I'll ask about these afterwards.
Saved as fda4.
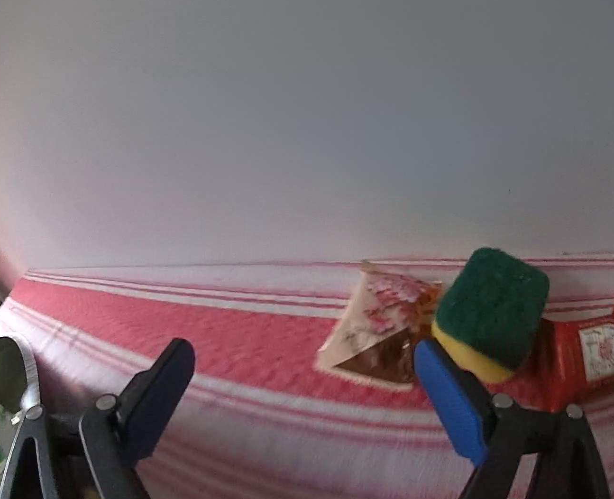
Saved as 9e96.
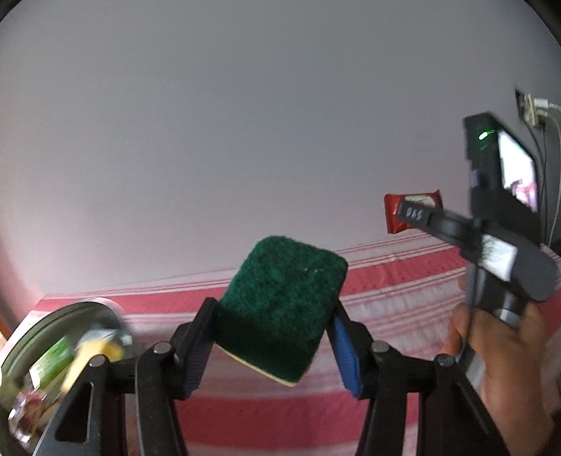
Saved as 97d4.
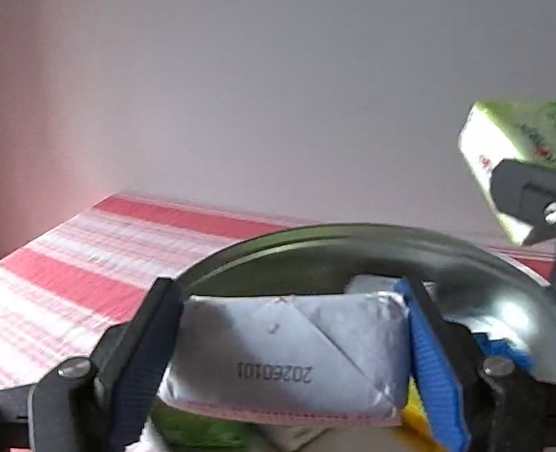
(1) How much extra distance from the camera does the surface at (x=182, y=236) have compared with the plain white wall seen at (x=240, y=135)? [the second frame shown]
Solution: 2.5in
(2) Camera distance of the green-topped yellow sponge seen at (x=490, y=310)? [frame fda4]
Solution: 5.0in
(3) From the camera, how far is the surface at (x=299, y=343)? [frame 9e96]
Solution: 3.7in
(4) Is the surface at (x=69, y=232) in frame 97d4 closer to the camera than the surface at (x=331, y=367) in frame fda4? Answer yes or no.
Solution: no
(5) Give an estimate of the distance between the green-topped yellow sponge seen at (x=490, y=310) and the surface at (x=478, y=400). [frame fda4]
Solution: 3.0in
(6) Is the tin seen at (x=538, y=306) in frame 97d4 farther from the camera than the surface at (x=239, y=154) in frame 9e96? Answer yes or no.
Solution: no
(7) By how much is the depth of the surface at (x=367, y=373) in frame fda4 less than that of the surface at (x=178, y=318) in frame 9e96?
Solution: 7.2in
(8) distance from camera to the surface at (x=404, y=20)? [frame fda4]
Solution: 3.9in
